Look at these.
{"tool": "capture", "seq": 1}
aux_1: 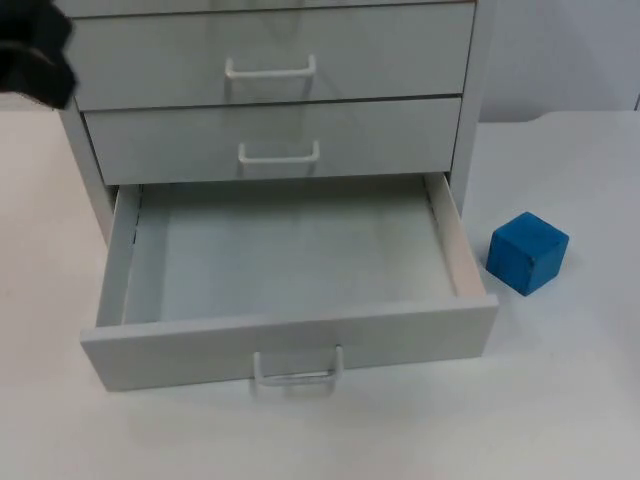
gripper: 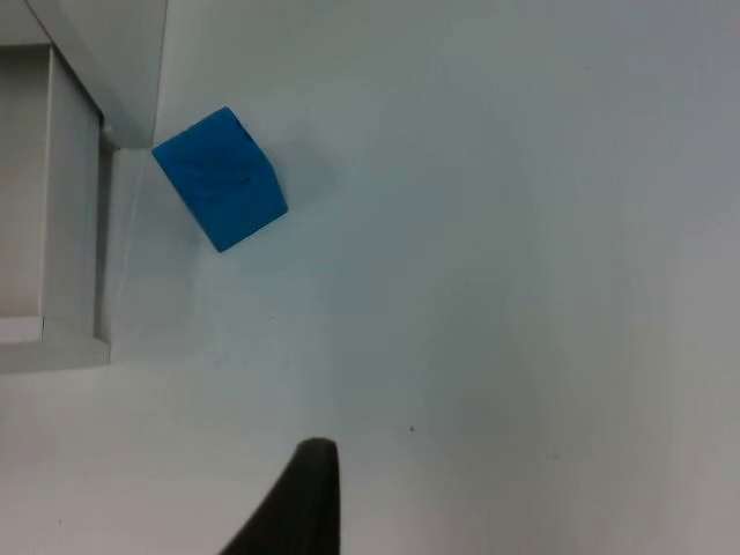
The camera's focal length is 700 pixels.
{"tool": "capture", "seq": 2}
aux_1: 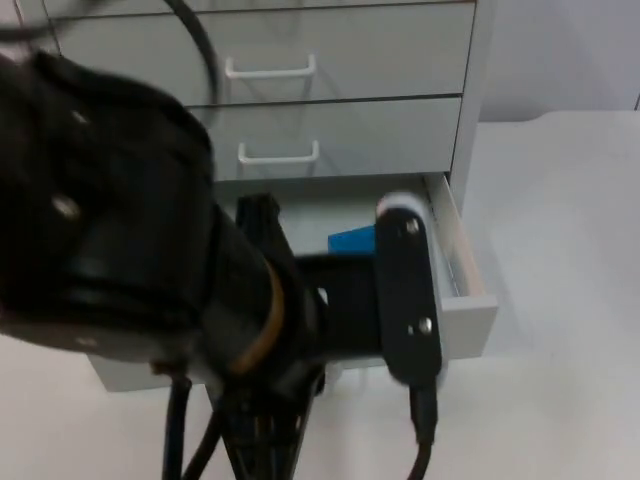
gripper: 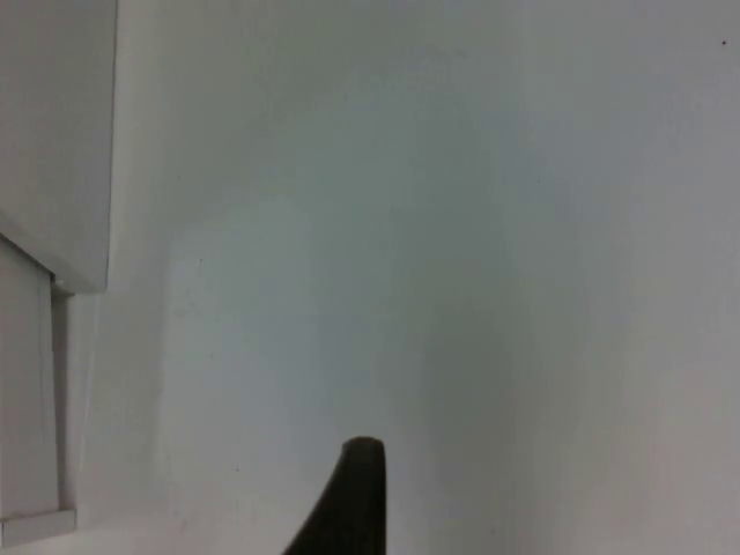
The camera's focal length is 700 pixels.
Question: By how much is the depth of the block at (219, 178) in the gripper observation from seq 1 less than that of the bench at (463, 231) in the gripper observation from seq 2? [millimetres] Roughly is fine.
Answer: 71 mm

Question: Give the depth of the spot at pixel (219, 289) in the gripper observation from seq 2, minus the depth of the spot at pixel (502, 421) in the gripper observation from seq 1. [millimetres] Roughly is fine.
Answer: 70 mm

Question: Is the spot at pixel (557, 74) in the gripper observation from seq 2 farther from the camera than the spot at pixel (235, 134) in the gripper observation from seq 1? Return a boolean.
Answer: true

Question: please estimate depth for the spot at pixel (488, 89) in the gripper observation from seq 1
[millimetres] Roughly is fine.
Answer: 455 mm

